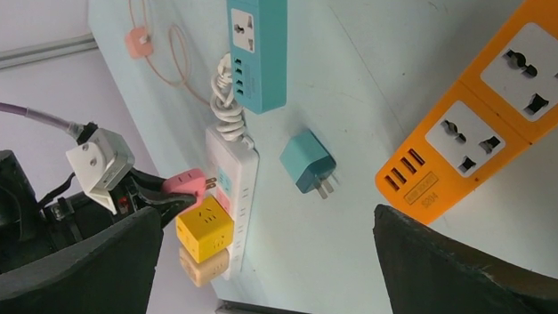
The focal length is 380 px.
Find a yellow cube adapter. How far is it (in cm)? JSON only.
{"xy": [203, 223], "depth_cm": 52.1}
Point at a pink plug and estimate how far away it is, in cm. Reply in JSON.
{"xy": [190, 183], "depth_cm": 46.6}
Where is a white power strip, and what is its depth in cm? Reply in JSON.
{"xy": [232, 157], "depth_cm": 45.6}
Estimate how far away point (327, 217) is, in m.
0.398
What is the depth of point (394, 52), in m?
0.259
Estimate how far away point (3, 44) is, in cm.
81.4
